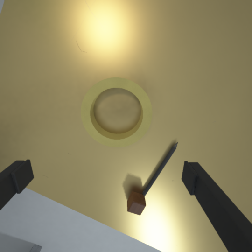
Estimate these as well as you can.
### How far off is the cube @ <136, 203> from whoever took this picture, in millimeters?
Approximately 250 mm.

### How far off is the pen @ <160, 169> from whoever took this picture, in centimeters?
I'd say 25.2 cm.

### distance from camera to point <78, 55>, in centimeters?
20.1 cm from the camera.

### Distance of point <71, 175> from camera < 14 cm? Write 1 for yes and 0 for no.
0

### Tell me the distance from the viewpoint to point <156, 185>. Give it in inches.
Its depth is about 10.7 in.

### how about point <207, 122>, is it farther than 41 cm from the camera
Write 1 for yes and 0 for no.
0

